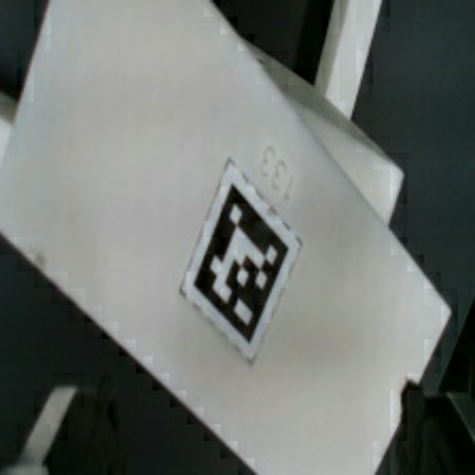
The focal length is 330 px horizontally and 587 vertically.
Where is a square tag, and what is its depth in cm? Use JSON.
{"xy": [242, 259], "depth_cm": 9.4}
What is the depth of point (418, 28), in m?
0.250
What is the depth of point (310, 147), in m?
0.090
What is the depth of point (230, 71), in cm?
8.5
